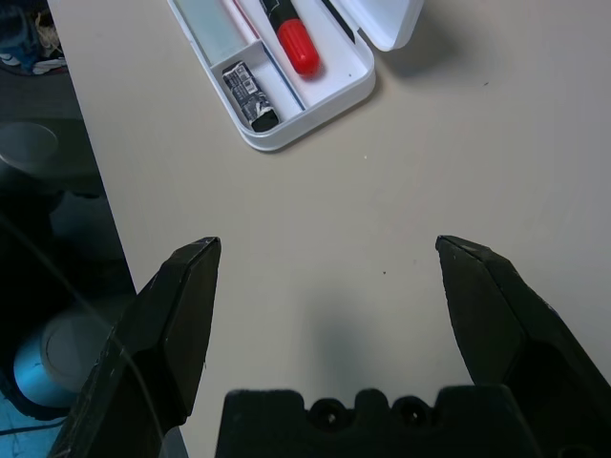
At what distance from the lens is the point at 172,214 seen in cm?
22.1

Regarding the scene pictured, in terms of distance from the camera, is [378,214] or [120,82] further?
[120,82]

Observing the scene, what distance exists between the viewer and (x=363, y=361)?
0.18 metres

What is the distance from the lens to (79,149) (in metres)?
0.43

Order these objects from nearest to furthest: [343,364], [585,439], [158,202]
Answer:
[585,439], [343,364], [158,202]

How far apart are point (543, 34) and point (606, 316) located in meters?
0.15

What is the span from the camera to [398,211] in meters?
0.20

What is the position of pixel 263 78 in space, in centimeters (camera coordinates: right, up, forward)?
(-2.3, 9.3, 23.2)

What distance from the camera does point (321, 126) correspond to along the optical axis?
21.9cm

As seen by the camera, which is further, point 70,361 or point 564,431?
point 70,361

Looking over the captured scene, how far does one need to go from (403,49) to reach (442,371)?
181 millimetres

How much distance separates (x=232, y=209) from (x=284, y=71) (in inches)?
3.63

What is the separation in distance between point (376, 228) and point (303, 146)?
0.211ft

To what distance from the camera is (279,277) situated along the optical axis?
7.83 inches

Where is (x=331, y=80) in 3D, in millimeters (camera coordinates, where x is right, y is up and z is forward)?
(19, 88, 223)

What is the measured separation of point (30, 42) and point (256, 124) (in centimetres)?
142.0

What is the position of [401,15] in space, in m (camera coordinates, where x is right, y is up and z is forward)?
(0.050, 0.106, 0.184)

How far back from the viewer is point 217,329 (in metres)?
0.20

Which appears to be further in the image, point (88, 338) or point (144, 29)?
point (88, 338)

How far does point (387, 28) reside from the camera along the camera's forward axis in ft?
0.65

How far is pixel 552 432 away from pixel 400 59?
205mm

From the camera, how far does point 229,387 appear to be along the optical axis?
188 millimetres

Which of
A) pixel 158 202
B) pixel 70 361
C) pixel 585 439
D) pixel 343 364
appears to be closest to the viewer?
pixel 585 439
